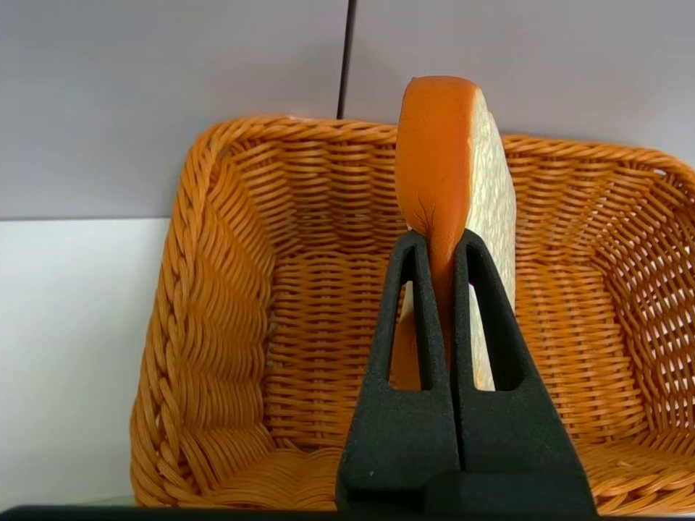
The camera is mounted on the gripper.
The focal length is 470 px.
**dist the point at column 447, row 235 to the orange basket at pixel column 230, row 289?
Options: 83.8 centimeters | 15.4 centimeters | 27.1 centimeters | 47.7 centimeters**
15.4 centimeters

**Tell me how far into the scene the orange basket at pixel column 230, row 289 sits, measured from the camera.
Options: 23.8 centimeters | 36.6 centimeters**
23.8 centimeters

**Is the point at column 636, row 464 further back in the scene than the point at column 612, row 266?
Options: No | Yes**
No

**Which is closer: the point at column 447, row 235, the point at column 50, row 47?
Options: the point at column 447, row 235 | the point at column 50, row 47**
the point at column 447, row 235

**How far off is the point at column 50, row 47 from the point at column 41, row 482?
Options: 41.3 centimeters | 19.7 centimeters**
19.7 centimeters

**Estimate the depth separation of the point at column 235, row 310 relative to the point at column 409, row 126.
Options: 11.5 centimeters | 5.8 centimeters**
11.5 centimeters

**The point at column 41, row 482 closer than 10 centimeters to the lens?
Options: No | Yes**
No

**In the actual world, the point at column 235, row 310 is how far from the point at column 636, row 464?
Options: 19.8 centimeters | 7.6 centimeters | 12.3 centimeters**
19.8 centimeters

